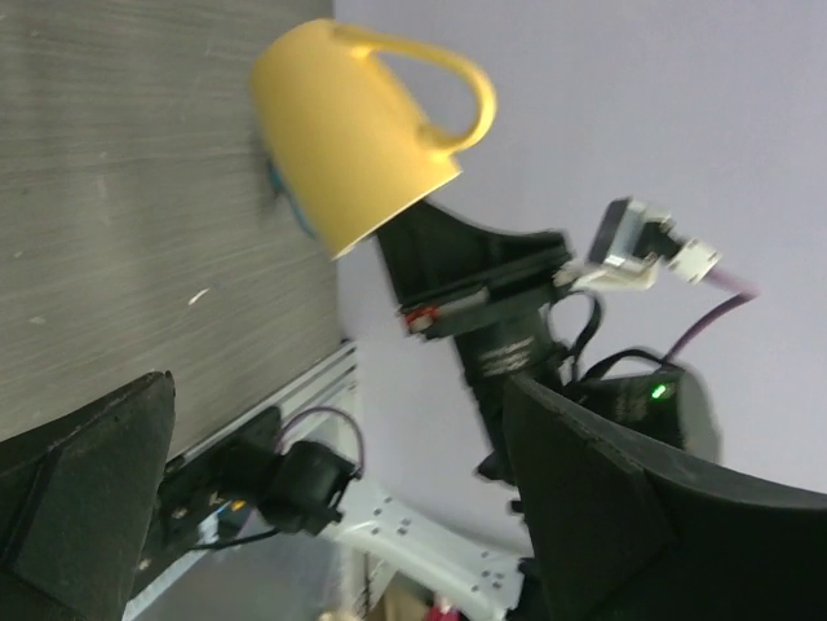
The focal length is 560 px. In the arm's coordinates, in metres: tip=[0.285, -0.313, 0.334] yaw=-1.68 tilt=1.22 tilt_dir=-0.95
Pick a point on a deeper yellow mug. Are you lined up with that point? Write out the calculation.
Deeper yellow mug: pixel (363, 154)
Going straight down, the gripper lands: left of the image
Error right in the image: about 0.124 m
Error up in the image: about 0.069 m
Image right, in the arm's axes = (cos(yaw), sin(yaw)) = (cos(-1.68), sin(-1.68)) = (-0.109, -0.994)
Image up, in the arm's axes = (-sin(yaw), cos(yaw)) = (0.994, -0.109)
Move = error right * image right + error up * image up = 0.124 * (-0.109, -0.994) + 0.069 * (0.994, -0.109) = (0.055, -0.131) m
Target = tip + move = (0.285, -0.313) + (0.055, -0.131) = (0.340, -0.444) m
Length of the move = sqrt(0.055^2 + (-0.131)^2) = 0.142 m
Lined up (within 0.02 m)? 0.142 >= 0.02, so no
